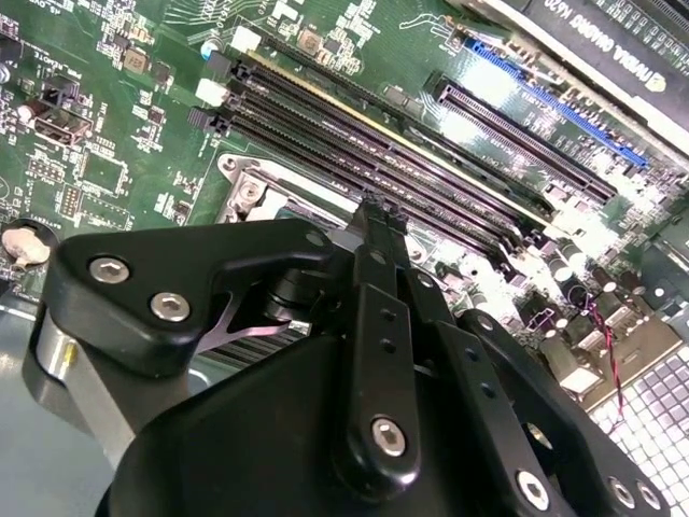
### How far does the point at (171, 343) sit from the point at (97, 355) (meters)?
About 0.014 m, straight-line.

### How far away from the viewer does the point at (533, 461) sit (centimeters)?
The point at (533, 461) sits about 7.0 cm away.

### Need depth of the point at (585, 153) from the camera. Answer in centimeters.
It's roughly 17.8 cm from the lens.

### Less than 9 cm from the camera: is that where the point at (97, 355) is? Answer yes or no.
yes

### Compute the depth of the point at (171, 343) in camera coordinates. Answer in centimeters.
The camera is 6.7 cm from the point at (171, 343).

